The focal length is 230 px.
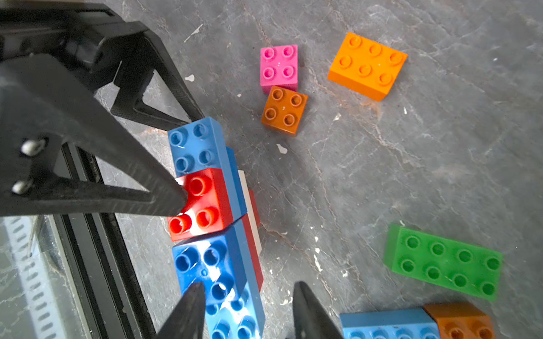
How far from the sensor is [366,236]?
201 millimetres

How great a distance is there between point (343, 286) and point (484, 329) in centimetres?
8.8

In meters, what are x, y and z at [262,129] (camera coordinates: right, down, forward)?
(-0.010, -0.035, 0.214)

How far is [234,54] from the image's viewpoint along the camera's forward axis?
0.22m

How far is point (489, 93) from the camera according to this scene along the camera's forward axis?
0.20 m

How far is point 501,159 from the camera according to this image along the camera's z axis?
193 millimetres

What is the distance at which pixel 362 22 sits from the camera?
0.21 m

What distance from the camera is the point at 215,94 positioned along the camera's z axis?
8.69 inches

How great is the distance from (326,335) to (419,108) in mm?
191

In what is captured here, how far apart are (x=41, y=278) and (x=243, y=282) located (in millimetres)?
267

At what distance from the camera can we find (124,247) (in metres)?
0.23

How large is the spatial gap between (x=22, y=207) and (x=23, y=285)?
0.847ft

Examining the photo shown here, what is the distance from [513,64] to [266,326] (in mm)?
280

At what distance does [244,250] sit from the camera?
0.14 metres

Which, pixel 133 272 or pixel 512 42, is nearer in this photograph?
pixel 512 42

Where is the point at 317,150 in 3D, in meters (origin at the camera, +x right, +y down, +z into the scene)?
(0.040, -0.016, 0.208)

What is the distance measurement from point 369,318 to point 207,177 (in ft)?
0.55

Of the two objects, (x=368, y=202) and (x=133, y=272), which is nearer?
(x=368, y=202)

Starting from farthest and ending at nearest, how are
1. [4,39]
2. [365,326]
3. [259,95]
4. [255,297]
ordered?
1. [259,95]
2. [365,326]
3. [255,297]
4. [4,39]

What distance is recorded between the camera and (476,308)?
7.22 inches

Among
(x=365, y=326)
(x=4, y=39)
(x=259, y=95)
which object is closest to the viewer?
(x=4, y=39)

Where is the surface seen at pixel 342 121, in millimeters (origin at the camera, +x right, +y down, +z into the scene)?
(61, -39, 207)

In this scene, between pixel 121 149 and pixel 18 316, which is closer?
pixel 121 149
